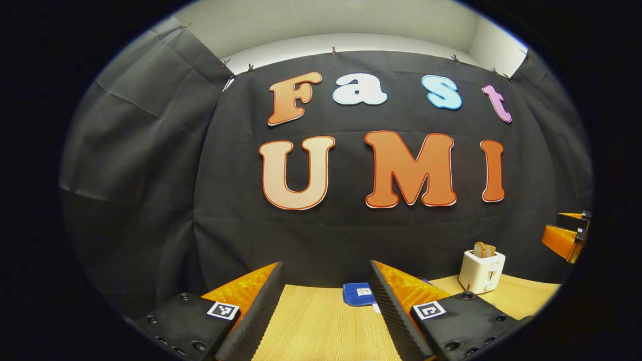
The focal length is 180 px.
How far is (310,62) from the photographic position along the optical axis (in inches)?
29.57

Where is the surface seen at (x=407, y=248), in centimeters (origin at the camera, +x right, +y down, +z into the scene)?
(31.7, 28.1, 55.2)

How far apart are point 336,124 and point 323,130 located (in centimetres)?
5.7

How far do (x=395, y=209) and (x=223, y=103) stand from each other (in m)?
0.979

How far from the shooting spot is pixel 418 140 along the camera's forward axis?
1.944 feet

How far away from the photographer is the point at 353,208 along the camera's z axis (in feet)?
2.040

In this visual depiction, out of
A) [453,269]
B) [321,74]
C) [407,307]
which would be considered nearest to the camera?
[407,307]

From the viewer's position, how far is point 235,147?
28.01 inches

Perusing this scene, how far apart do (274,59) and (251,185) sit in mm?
883

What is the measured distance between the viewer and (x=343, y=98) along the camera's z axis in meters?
0.687

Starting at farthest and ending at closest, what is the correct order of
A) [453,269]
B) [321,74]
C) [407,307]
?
[321,74]
[453,269]
[407,307]

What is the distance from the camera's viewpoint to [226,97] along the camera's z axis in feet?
2.531

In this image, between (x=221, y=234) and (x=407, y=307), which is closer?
(x=407, y=307)

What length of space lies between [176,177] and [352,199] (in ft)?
2.309

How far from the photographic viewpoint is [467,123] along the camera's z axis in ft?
1.779

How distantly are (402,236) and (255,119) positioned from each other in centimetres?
81.8

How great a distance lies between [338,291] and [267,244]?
359 mm

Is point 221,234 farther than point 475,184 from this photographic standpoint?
Yes

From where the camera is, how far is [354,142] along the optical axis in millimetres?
650

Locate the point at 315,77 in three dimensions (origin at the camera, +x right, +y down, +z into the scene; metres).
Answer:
(-0.028, -0.555, 0.722)

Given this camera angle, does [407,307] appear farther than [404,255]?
No

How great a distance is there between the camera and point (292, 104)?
2.357ft

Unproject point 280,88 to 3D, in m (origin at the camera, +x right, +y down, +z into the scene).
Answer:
(-0.196, -0.504, 0.742)
